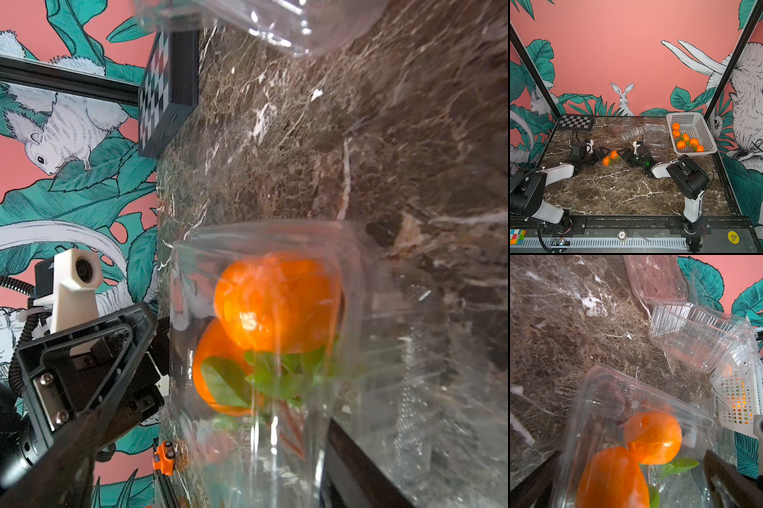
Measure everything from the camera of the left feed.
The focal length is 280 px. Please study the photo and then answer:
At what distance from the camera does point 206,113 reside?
13.67 inches

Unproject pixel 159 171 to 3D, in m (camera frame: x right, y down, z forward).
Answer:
(-0.196, -0.156, 0.561)

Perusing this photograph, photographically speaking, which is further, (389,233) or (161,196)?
(161,196)

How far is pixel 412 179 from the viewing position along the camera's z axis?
14.3 cm

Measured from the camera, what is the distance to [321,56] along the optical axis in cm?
19.1

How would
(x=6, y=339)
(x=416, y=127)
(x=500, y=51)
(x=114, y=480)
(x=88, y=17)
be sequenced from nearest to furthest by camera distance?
(x=500, y=51), (x=416, y=127), (x=88, y=17), (x=6, y=339), (x=114, y=480)

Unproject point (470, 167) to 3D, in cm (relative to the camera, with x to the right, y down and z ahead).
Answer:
(7.9, -3.0, 12.6)

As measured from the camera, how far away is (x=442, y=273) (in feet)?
0.436

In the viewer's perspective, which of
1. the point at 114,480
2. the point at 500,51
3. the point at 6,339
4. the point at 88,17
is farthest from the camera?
the point at 114,480

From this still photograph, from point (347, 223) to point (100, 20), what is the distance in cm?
52.8

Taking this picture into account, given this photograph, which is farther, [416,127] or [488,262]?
[416,127]

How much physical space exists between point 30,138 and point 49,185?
95mm

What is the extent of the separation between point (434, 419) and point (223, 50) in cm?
33.4

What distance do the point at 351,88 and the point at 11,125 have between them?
0.639 meters

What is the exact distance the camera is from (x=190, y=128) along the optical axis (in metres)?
0.396

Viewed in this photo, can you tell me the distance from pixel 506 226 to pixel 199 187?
0.985 ft

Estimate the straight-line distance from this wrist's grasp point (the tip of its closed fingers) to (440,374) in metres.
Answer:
0.100

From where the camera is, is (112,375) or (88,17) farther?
(88,17)

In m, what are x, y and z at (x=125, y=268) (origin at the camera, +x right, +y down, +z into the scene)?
(-0.284, 0.029, 0.584)

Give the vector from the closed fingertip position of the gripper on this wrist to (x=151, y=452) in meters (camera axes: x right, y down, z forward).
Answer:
(-0.211, 0.359, 0.501)

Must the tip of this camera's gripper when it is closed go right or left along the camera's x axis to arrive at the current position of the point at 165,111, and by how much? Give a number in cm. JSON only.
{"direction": "left", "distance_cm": 10.4}

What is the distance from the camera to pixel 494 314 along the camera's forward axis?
0.390ft

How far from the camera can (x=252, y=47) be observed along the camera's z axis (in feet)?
0.851

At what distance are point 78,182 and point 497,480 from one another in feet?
2.173

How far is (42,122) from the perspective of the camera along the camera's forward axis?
0.520m

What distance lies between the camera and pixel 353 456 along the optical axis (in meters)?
0.077

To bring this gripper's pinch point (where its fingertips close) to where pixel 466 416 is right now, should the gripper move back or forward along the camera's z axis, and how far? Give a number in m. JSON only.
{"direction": "forward", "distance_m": 0.032}
